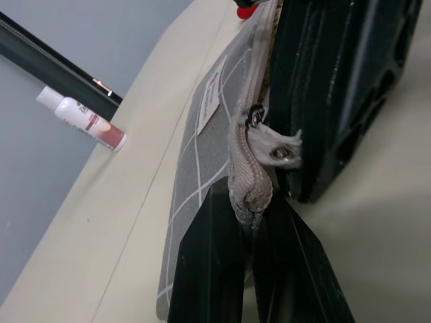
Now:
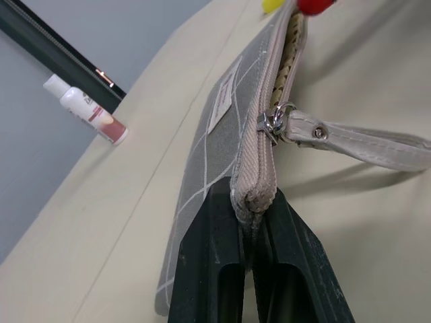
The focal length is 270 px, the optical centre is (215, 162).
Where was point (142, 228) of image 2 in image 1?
[146, 233]
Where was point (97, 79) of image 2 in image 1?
[94, 88]
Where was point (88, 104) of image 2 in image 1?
[83, 113]
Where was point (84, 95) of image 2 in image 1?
[78, 104]
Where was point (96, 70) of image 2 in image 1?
[93, 80]
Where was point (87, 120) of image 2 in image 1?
[85, 129]
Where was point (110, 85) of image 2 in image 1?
[109, 93]
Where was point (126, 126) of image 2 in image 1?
[124, 131]
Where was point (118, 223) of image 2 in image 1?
[122, 230]
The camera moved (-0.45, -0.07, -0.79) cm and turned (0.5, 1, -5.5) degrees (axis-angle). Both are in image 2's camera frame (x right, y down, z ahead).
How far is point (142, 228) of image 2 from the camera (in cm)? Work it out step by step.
In image 1: (146, 233)
Lens distortion: small
With the camera's turn undone = (146, 233) rotated by (-0.5, -1, 5.5) degrees = (134, 229)
Parallax in x = 134 − 142 = -8 px, too small to triangulate
Depth ≈ 23.4 cm
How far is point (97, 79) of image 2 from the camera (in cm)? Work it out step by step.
In image 1: (94, 88)
Lens distortion: small
With the camera's turn undone = (94, 88) rotated by (-0.5, -1, 5.5) degrees = (96, 78)
Parallax in x = 96 − 97 = -1 px, too small to triangulate
Depth ≈ 91.7 cm
